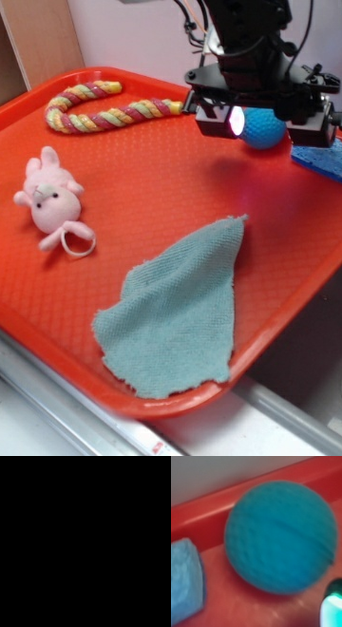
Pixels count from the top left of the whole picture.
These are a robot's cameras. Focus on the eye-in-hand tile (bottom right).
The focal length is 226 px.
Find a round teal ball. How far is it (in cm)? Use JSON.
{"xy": [281, 537], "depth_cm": 7.0}
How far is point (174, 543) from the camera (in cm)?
8.8
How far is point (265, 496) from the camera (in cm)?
7.7
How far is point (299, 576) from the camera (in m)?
0.072
